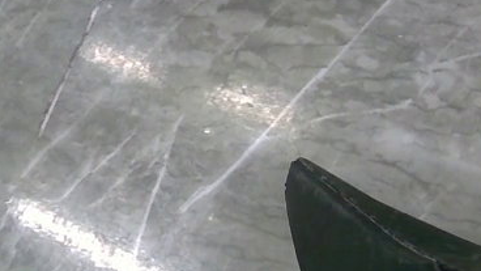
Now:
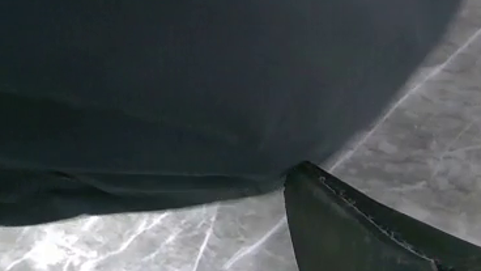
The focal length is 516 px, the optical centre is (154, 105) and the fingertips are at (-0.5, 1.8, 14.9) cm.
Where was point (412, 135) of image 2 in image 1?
[396, 46]
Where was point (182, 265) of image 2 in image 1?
[132, 210]
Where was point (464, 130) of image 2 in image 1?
[457, 36]
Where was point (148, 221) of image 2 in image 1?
[94, 163]
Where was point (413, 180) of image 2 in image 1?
[397, 98]
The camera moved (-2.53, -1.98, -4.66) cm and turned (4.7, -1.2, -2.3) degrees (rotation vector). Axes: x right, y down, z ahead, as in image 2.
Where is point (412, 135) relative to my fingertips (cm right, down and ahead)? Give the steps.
In image 1: (396, 46)
Lens distortion: small
With the camera's turn undone = (396, 46) rotated by (-4.7, 1.2, 2.3) degrees = (409, 98)
Shift in y = 98 - 135 = -37 px
Pixels from centre = 98 - 105 = -7 px
Depth = (focal length * move down - pixels from centre * move ahead) / shift = (516 * (-1.98) - (-7) * (-4.66)) / (-37) = (-1021.68 - 32.62) / (-37) = -1054.3 / (-37) = 28.5 cm
Right of the camera ~ 14.5 cm
Down from the camera ~ 1.6 cm
Offset = (right, down, depth) - fingertips = (14.5, 1.6, 28.5) - (-0.5, 1.8, 14.9) = (15.0, -0.2, 13.6) cm
Would closing now pinch that exact spot? no
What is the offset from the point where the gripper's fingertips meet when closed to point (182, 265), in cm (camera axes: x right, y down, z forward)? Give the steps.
In image 1: (132, 210)
Lens distortion: small
With the camera's turn undone = (132, 210) rotated by (-4.7, 1.2, 2.3) degrees = (137, 254)
Shift in x = 137 - 182 = -45 px
Pixels from centre = 137 - 154 = -17 px
Depth = (focal length * move right - pixels from centre * move ahead) / shift = (516 * (-2.53) - (-17) * (-4.66)) / (-45) = (-1305.48 - 79.22) / (-45) = -1384.7 / (-45) = 30.8 cm
Right of the camera = (x - centre x) * depth / focal length = (182 - 154) * 30.8 / 516 = 1.7 cm
Down from the camera = (y - centre y) * depth / focal length = (265 - 105) * 30.8 / 516 = 9.6 cm
Offset = (right, down, depth) - fingertips = (1.7, 9.6, 30.8) - (-0.5, 1.8, 14.9) = (2.2, 7.8, 15.9) cm
Would closing now pinch that exact spot? no
